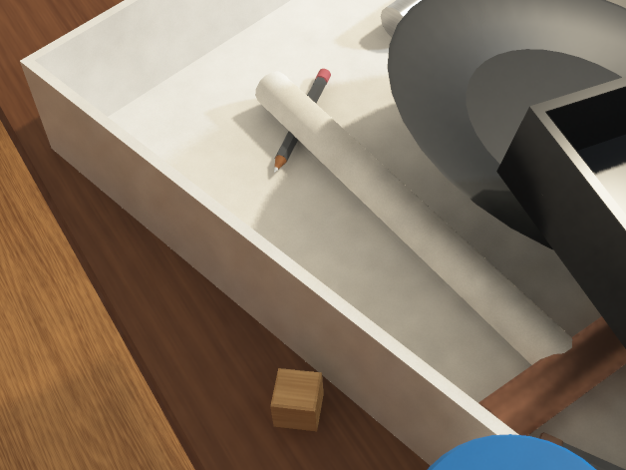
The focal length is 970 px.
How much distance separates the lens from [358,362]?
0.480m

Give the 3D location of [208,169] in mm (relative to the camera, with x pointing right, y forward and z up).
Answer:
(-67, 627, 42)

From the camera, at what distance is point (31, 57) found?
1.956ft

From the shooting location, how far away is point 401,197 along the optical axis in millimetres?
569

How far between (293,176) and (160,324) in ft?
0.435

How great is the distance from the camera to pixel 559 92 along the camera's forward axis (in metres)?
0.585

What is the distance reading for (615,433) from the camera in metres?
0.491

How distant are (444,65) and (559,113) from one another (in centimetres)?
11.8

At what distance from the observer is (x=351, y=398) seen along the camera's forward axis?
0.515 m

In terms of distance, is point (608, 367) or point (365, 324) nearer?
point (365, 324)

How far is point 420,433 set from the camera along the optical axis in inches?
18.68

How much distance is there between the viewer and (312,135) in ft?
2.007

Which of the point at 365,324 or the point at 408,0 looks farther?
the point at 408,0

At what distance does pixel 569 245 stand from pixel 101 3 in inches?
17.73

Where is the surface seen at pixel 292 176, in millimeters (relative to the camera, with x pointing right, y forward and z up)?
(-13, 619, 37)

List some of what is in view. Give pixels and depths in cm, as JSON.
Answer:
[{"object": "hammer", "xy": [462, 269], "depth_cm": 53.4}, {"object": "block", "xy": [297, 399], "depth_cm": 49.2}]

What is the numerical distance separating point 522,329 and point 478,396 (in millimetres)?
42
